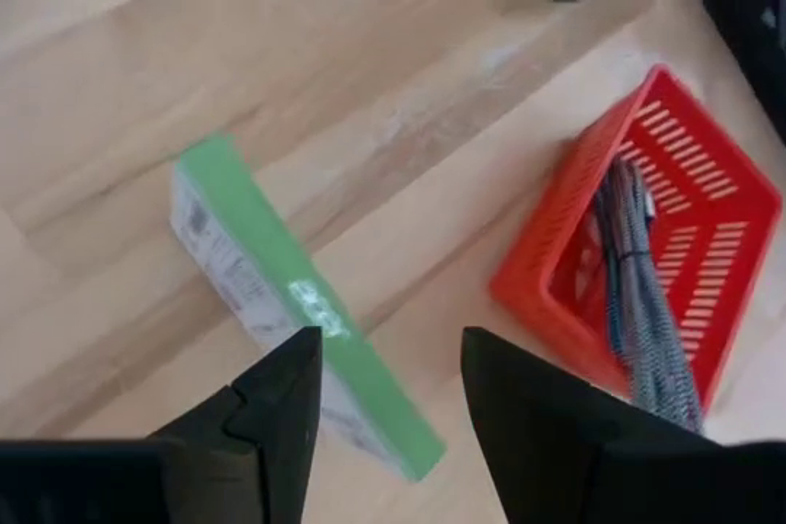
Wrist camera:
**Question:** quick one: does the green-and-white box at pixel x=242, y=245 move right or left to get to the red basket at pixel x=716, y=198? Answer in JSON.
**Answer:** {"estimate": "right"}

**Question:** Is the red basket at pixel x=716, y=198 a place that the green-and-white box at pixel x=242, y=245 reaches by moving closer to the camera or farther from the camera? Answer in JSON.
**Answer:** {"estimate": "farther"}

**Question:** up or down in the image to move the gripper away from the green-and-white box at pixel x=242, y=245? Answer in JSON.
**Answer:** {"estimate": "down"}

